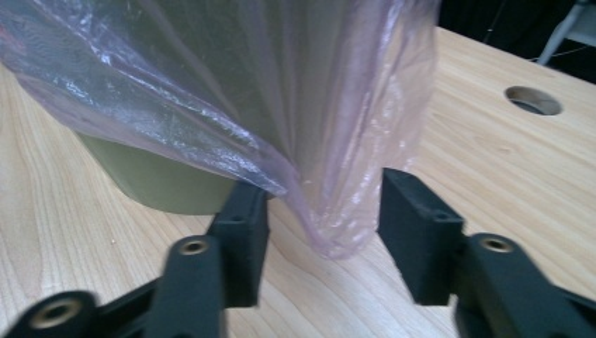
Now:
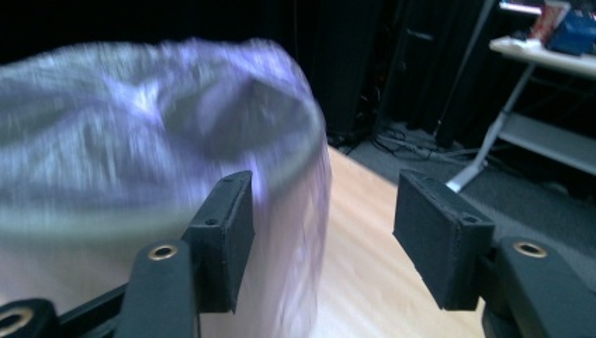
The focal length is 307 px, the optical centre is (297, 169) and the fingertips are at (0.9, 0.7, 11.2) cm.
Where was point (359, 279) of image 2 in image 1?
[441, 122]
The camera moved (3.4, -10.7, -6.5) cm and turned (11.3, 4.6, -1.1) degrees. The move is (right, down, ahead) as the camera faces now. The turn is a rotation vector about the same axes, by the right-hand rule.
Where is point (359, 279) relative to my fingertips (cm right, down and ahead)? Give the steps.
Match in image 1: (441, 122)
Lens distortion: small
With the camera's turn undone = (441, 122) rotated by (-11.3, -4.6, 1.1) degrees = (411, 186)
Parallax in y = 186 − 279 = -93 px
Pixels from centre = 186 − 169 = 17 px
Depth = (focal length × move down − pixels from centre × move ahead) / parallax = (307 × (-10.7) − 17 × (-6.5)) / (-93) = (-3284.9 − (-110.5)) / (-93) = -3174.4 / (-93) = 34.1 cm
Right of the camera = (x − centre x) × depth / focal length = (359 − 297) × 34.1 / 307 = 6.9 cm
Down from the camera = (y − centre y) × depth / focal length = (279 − 169) × 34.1 / 307 = 12.2 cm
From the fingertips = (right, down, depth) − fingertips = (6.9, 12.2, 34.1) − (0.9, 0.7, 11.2) = (6.0, 11.5, 22.9) cm
Would the fingertips close on that exact spot? no
